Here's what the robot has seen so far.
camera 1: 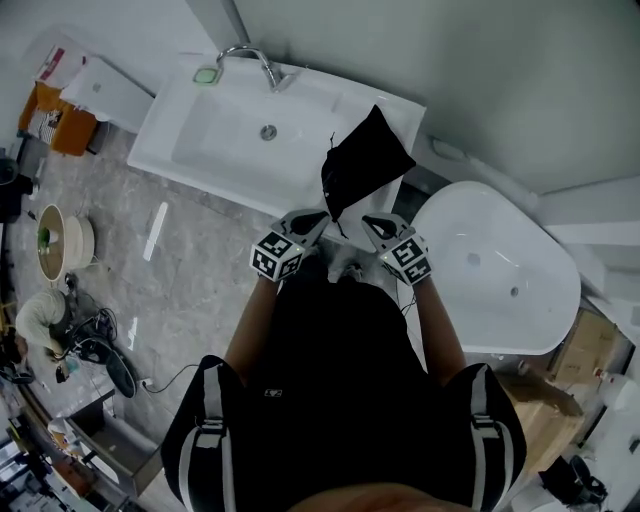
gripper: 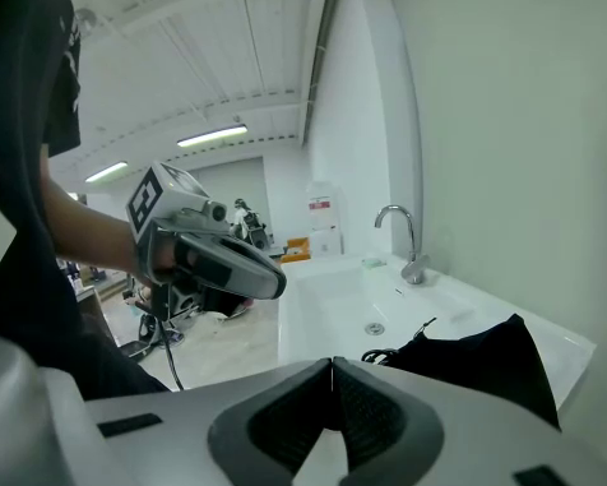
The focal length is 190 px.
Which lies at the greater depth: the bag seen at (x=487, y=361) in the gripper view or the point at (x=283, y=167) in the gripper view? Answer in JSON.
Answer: {"answer": "point at (x=283, y=167) in the gripper view"}
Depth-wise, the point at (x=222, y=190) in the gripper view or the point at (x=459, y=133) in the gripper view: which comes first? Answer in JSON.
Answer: {"answer": "point at (x=459, y=133) in the gripper view"}
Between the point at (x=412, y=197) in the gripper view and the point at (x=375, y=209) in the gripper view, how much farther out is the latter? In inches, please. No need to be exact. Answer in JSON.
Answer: {"answer_in": 7}
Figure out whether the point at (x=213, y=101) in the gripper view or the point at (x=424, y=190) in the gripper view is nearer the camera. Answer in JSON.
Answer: {"answer": "point at (x=424, y=190) in the gripper view"}
